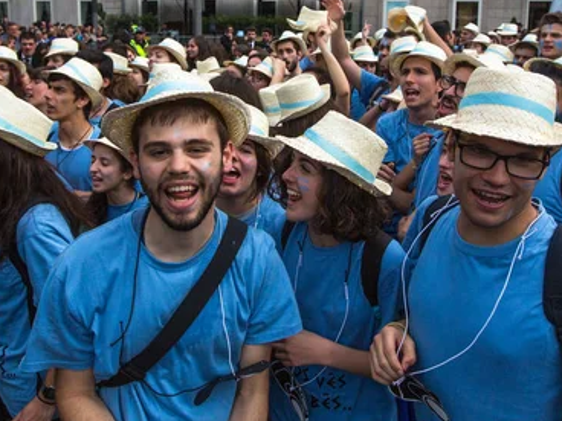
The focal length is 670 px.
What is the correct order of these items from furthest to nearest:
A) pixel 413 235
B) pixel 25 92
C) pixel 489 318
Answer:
1. pixel 25 92
2. pixel 413 235
3. pixel 489 318

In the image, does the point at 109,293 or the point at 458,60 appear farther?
the point at 458,60

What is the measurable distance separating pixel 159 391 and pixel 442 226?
98 centimetres

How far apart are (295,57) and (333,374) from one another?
250 inches

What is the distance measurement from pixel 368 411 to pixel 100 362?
103 cm

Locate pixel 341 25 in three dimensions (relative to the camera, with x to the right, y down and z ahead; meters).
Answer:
(0.52, -1.58, 5.74)

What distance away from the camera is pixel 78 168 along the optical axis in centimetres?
446

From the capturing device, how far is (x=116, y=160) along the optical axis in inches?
144

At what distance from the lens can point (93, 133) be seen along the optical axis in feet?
14.9

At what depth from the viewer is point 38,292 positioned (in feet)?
9.10

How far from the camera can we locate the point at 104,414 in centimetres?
201

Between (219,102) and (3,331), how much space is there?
162 centimetres

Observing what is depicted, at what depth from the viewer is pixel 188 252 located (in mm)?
2026

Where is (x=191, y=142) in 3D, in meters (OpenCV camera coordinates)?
(-0.26, -0.20, 1.99)

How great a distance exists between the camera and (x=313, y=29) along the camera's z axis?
18.8ft

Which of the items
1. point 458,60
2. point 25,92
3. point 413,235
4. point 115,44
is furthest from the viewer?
point 115,44

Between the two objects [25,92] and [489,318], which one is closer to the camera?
[489,318]

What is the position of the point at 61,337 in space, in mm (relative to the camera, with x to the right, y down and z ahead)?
(-623, 365, 1987)

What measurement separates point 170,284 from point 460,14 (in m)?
33.3

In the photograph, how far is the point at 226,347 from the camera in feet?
6.63

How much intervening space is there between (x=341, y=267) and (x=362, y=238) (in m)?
0.13

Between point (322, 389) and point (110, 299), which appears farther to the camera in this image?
point (322, 389)

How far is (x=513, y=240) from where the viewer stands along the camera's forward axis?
1782mm
